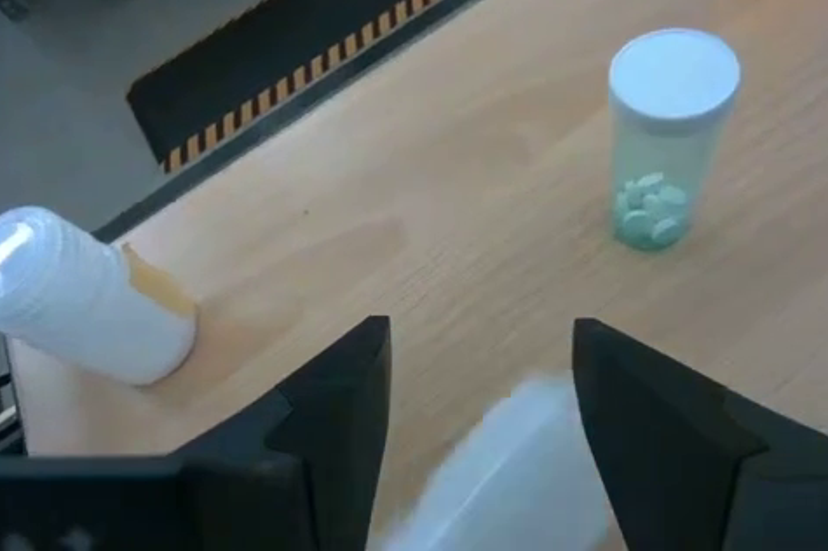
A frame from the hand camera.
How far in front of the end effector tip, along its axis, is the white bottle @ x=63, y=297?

3.0 centimeters

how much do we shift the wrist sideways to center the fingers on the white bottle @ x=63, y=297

left 10.3 centimeters

